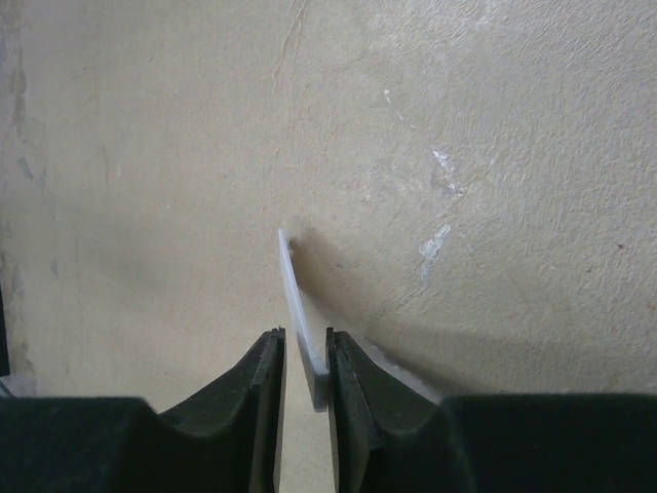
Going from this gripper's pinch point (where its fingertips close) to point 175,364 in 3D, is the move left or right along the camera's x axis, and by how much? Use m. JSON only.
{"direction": "left", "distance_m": 0.079}

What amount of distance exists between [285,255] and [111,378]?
0.692ft

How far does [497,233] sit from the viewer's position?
0.125 metres

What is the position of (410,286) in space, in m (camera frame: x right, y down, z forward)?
(0.026, 0.013, 0.144)

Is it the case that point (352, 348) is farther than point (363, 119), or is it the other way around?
point (363, 119)

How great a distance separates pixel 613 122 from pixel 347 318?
0.325 feet

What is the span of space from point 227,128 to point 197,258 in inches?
2.60

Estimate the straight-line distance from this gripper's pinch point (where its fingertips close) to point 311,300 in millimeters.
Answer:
26

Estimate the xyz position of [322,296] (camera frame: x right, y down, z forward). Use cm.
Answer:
(-0.2, 1.9, 16.9)

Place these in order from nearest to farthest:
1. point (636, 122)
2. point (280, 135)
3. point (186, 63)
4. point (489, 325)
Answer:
point (636, 122) < point (489, 325) < point (280, 135) < point (186, 63)

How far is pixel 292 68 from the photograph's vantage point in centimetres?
16.6

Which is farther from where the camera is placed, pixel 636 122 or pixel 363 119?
pixel 363 119

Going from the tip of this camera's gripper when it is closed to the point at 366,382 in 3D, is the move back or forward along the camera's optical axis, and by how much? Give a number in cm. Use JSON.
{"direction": "back", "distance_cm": 5.5}

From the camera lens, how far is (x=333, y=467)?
0.166 meters

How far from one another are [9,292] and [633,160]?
0.538m

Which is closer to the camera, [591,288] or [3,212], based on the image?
[591,288]

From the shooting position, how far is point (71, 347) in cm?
35.1

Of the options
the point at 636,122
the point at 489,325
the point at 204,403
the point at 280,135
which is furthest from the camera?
the point at 280,135

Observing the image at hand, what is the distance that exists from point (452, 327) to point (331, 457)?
0.263 feet

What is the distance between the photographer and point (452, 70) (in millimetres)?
128

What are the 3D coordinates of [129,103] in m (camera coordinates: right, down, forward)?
(-0.111, -0.080, 0.245)

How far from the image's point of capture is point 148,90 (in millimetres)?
231

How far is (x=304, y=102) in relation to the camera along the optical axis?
0.536 ft

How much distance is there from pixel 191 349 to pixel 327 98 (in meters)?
0.150

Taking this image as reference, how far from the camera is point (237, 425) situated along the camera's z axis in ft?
0.245

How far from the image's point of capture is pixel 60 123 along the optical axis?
0.312 metres

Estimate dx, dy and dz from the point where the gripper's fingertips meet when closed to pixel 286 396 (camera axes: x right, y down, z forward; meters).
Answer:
(-0.010, 0.036, 0.040)
